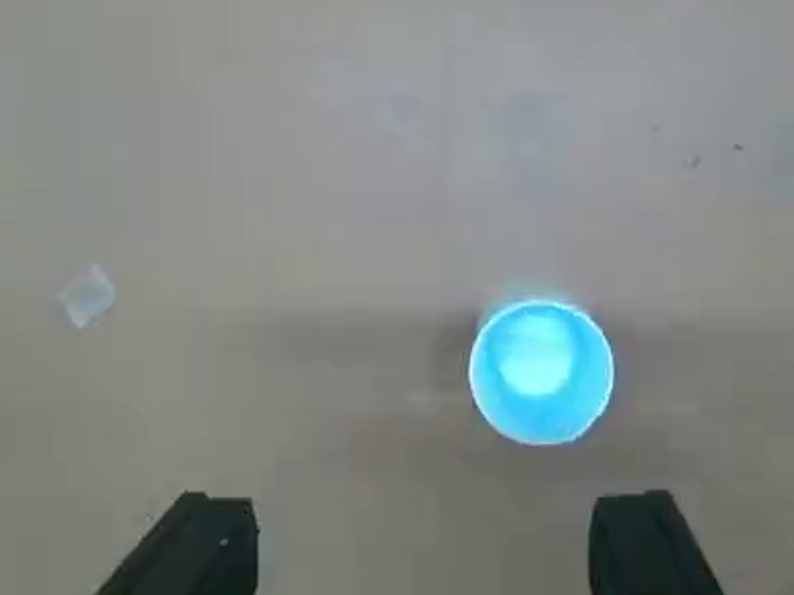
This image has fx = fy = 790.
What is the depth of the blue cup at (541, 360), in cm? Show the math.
Actual size ≈ 10.1 cm
Opposite edges: (541, 298), (541, 445)
Apparent size = 445 - 298 = 147 px
Distance from the camera = focal length * actual size / apparent size = 790 * 10.1 / 147 = 54.3 cm
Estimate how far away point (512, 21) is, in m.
0.56
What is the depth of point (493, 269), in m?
0.58
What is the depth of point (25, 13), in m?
0.57
